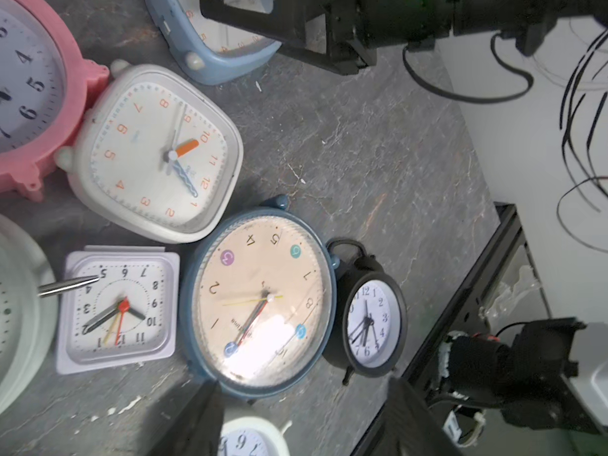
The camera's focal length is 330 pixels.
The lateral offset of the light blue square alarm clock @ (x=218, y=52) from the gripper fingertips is 65 millimetres left.
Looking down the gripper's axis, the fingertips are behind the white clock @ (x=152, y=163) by 129 millimetres.
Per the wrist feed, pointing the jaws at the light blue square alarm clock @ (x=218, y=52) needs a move up.
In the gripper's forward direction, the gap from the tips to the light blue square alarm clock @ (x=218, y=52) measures 206 millimetres.
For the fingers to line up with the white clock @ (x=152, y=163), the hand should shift 94 millimetres left.
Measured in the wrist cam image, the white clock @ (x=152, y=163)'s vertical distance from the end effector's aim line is 17 millimetres up.
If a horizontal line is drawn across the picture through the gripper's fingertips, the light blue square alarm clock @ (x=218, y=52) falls above it.
